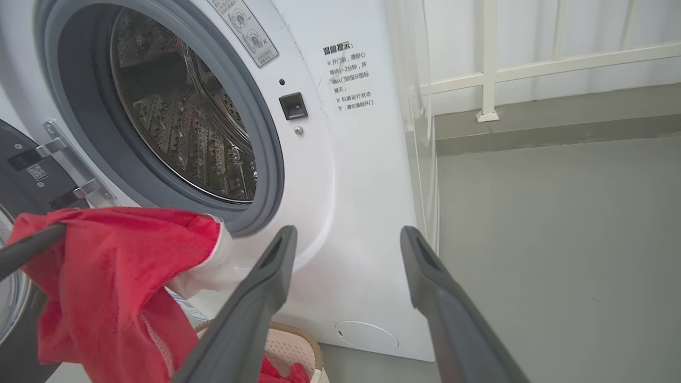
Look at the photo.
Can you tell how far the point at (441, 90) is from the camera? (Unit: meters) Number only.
0.882
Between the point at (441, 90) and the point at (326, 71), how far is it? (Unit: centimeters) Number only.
82.5
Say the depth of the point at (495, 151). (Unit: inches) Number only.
34.1
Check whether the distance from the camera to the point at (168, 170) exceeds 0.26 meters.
yes
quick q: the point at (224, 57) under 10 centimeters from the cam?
no
